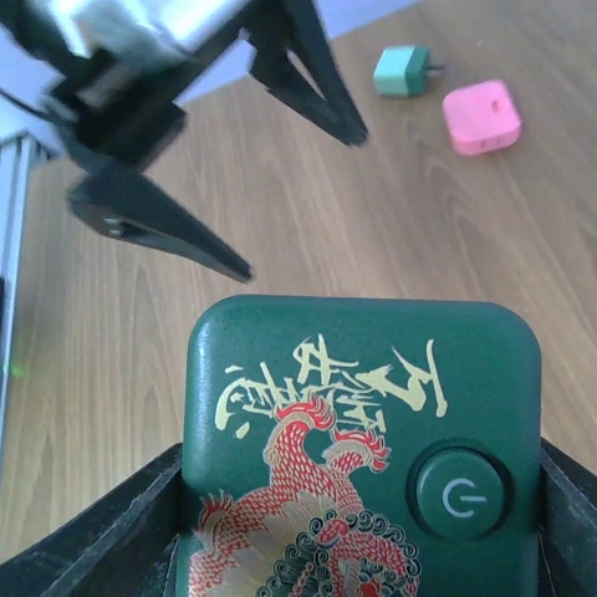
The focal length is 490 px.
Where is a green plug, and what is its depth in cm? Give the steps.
Pixel: (404, 65)
Edge pixels: (374, 71), (428, 71)
Size in the image = 428 - 374 = 54 px
Real size ≈ 5.0 cm
Distance = focal length × real size / size in the image = 490 × 5.0 / 54 = 45.4 cm
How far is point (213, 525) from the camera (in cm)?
7.3
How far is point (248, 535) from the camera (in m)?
0.073
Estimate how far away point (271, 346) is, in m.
0.075
